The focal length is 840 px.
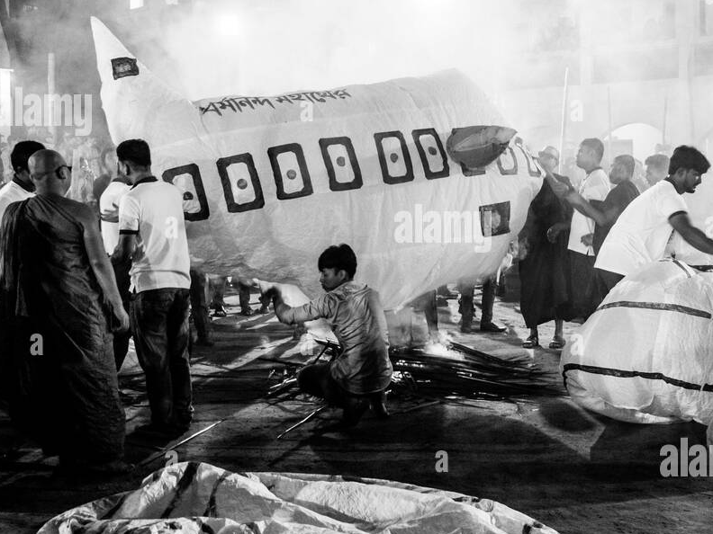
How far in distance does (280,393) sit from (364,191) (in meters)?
1.50

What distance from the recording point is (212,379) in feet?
20.9

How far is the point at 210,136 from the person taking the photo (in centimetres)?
547

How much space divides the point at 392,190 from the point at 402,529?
10.5 feet

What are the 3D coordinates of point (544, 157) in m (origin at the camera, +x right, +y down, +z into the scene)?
(1.91, -1.11, 8.37)

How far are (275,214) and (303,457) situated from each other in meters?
1.69

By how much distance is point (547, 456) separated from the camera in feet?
14.5

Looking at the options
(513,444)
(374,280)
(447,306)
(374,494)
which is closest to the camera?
(374,494)

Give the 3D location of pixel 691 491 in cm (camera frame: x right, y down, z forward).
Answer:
(160, 107, 386)

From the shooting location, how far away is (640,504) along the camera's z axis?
146 inches

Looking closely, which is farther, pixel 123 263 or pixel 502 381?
pixel 502 381

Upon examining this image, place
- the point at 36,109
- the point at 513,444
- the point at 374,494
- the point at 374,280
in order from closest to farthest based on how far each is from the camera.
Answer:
1. the point at 374,494
2. the point at 513,444
3. the point at 374,280
4. the point at 36,109

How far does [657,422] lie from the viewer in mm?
4765

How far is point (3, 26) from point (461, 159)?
20.7m

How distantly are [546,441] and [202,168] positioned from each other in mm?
2704

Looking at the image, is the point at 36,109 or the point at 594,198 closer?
the point at 594,198

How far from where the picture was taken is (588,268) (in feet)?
25.1

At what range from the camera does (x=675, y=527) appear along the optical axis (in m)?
3.44

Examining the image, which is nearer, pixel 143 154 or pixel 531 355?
pixel 143 154

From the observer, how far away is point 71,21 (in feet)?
54.4

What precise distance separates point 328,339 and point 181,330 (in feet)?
6.55

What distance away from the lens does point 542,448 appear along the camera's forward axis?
15.0 feet

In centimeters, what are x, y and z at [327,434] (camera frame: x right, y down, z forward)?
(-17, 98, 493)
